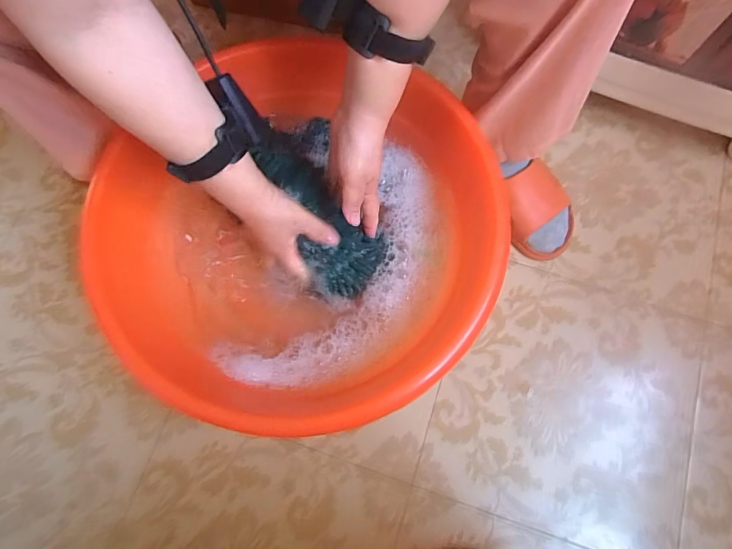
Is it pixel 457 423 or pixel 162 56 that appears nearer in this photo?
pixel 162 56

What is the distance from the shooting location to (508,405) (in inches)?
20.47

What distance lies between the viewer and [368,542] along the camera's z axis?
0.48 meters

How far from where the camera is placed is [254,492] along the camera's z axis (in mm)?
496

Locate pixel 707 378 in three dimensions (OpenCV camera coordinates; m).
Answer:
(0.423, 0.129, 0.531)

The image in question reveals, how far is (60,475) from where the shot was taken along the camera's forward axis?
1.637 ft

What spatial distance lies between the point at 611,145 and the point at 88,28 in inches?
24.90

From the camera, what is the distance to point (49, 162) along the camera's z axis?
602 millimetres

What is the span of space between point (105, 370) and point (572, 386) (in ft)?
1.88

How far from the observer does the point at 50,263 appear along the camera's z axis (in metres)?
0.56

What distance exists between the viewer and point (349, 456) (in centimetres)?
50.6

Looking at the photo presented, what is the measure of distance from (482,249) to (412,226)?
0.11 m

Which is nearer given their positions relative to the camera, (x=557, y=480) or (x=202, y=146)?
(x=202, y=146)

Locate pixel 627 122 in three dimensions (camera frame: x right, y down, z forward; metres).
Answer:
(0.382, -0.222, 0.627)

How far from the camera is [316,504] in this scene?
1.614 feet

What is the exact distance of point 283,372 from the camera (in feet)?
1.53

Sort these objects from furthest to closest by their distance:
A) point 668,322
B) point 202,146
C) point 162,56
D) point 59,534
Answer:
point 668,322 → point 59,534 → point 202,146 → point 162,56

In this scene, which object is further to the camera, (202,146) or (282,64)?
(282,64)

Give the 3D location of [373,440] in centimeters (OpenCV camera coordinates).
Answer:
(0.9, 19.8, 51.1)

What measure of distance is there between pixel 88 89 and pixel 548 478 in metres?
0.58

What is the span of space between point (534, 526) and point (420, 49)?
0.51 metres

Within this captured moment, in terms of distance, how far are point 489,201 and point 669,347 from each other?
0.32m

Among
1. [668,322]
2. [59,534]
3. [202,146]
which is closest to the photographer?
[202,146]
